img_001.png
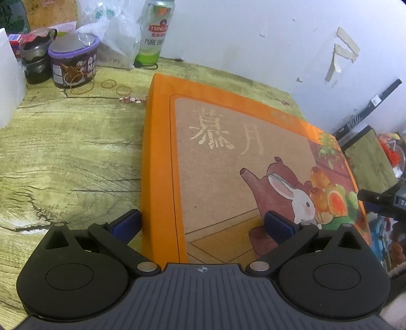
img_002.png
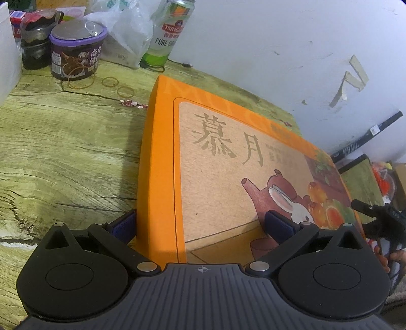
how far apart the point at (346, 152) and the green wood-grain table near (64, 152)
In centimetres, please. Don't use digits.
one hundred thirteen centimetres

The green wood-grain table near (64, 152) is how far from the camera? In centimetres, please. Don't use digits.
nineteen centimetres

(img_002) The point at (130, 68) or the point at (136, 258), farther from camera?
the point at (130, 68)

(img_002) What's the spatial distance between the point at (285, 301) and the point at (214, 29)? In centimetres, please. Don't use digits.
forty-six centimetres

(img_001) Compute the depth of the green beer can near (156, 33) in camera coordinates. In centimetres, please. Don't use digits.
thirty-one centimetres

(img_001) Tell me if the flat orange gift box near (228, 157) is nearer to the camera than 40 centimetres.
yes

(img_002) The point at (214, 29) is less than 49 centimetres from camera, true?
yes

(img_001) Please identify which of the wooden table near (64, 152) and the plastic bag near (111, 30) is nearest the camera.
the wooden table

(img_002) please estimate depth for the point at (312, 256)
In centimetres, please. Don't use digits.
six centimetres

